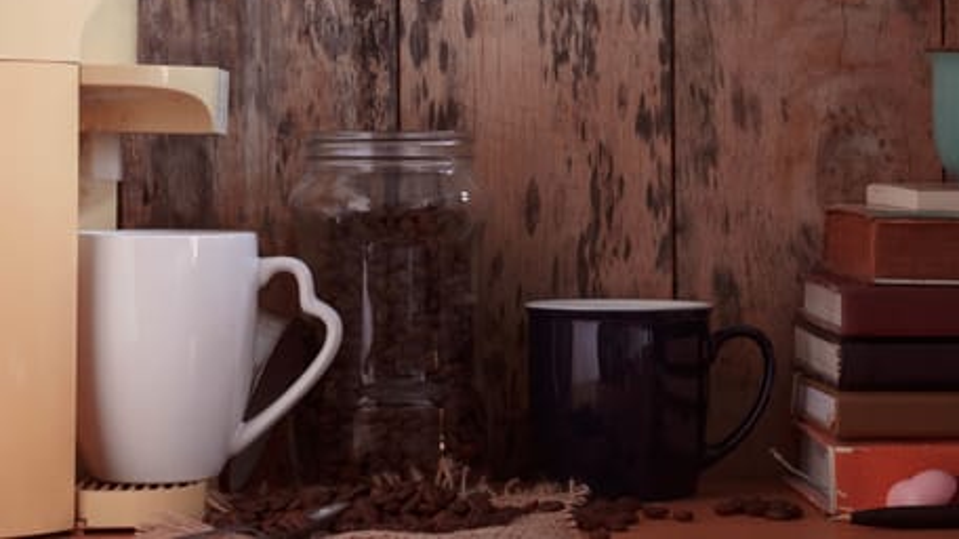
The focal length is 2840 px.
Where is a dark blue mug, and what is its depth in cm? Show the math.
Position in the image: (631, 392)
Edges: (531, 380), (764, 409)
Span in pixels = √((764 - 531)² + (409 - 380)²) = 235 px
Physical span ≈ 11.0 cm
Distance from the camera = focal length · physical span / span in pixels = 2840 · 11.0 / 235 = 132.9 cm
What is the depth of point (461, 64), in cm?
143.8
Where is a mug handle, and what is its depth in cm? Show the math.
Position in the image: (316, 363)
Edges: (236, 453), (310, 270)
Span in pixels = √((310 - 236)² + (453 - 270)²) = 197 px
Physical span ≈ 9.2 cm
Distance from the camera = focal length · physical span / span in pixels = 2840 · 9.2 / 197 = 132.6 cm
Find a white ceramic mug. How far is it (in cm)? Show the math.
Position in the image: (177, 350)
Edges: (135, 481), (215, 232)
Span in pixels = √((215 - 135)² + (481 - 232)²) = 262 px
Physical span ≈ 11.7 cm
Distance from the camera = focal length · physical span / span in pixels = 2840 · 11.7 / 262 = 126.8 cm
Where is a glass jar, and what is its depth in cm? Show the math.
Position in the image: (392, 302)
Edges: (388, 133), (396, 470)
Span in pixels = √((396 - 388)² + (470 - 133)²) = 337 px
Physical span ≈ 16.0 cm
Distance from the camera = focal length · physical span / span in pixels = 2840 · 16.0 / 337 = 134.8 cm
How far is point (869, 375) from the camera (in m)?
1.304
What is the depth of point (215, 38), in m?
1.424
